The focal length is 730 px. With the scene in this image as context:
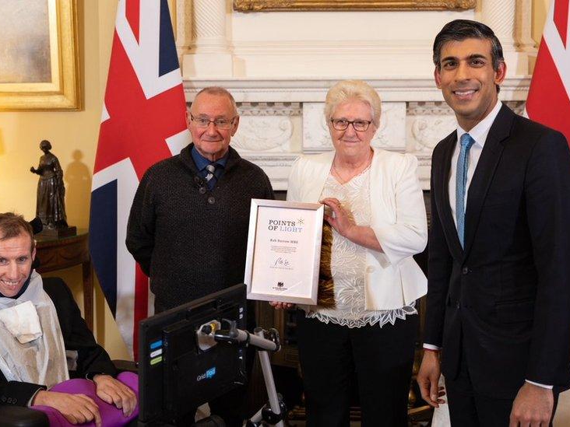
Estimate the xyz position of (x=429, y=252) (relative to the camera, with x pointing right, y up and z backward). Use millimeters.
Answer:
(384, -104, -1968)

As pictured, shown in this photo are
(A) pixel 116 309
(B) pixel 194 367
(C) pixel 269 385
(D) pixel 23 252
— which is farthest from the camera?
(A) pixel 116 309

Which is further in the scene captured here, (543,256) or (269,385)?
(269,385)

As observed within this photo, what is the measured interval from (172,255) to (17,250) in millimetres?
549

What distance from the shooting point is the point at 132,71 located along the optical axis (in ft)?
12.0

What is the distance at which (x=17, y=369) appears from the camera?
7.65ft

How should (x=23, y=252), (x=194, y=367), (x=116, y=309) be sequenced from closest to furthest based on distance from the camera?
(x=194, y=367), (x=23, y=252), (x=116, y=309)

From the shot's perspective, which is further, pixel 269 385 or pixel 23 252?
pixel 23 252

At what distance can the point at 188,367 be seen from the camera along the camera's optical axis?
1.52m

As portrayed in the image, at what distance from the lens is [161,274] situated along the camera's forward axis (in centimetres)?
269

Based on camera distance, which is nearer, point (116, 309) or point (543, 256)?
point (543, 256)

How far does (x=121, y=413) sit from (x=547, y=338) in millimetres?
1279

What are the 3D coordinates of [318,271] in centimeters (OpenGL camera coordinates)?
(11, -19, -236)

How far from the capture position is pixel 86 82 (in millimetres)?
4137

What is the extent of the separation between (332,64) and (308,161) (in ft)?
5.04

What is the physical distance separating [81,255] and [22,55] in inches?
46.0

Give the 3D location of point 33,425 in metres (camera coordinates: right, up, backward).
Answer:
(-0.69, -0.58, -1.98)

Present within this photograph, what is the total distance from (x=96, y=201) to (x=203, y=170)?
117 cm

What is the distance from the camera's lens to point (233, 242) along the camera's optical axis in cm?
264

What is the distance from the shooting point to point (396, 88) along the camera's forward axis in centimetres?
379

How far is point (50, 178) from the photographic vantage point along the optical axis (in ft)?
12.3

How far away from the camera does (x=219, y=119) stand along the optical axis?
8.63 ft

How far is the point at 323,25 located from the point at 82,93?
55.2 inches
